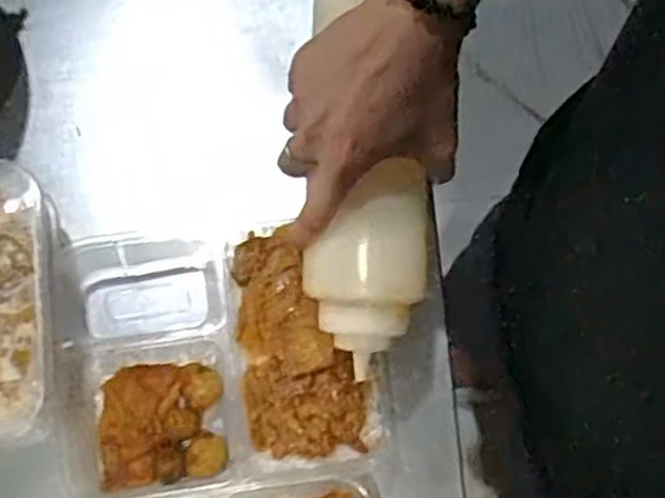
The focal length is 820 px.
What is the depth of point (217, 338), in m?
0.545
